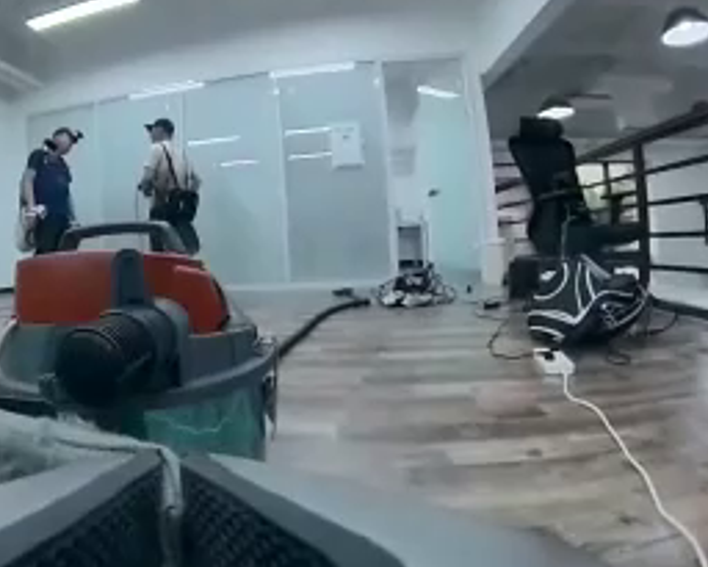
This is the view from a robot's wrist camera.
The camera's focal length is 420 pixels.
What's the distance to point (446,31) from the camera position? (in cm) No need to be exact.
448
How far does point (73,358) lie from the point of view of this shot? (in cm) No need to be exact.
21
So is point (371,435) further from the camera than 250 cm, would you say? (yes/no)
no
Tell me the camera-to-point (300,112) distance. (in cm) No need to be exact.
448
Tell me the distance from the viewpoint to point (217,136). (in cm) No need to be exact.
442
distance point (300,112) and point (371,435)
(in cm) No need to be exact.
415
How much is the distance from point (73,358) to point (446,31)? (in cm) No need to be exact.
525
